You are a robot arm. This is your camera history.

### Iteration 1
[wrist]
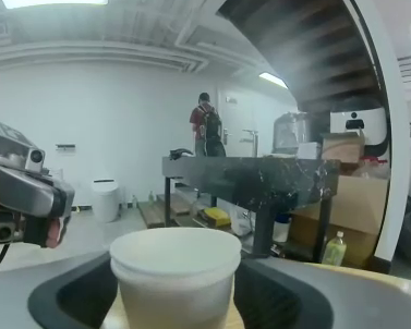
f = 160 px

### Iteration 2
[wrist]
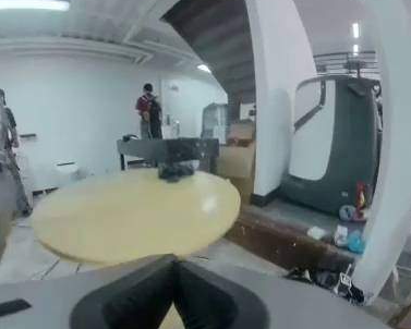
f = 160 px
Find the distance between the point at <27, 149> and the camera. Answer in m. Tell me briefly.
Maybe 1.79 meters.

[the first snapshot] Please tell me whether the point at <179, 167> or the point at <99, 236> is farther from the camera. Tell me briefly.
The point at <99, 236> is more distant.

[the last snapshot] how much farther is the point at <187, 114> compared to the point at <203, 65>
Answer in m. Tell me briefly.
I'd say 0.59 meters.

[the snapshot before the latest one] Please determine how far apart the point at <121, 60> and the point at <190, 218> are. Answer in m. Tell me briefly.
Estimated: 2.64 meters.

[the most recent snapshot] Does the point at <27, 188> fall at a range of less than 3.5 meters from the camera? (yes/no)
Yes.

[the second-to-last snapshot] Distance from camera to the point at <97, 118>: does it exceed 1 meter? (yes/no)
Yes.

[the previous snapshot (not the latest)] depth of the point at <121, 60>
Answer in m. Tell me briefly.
I'd say 2.26 meters.

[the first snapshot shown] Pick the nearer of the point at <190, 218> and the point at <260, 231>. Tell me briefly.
Looks like the point at <260, 231>.

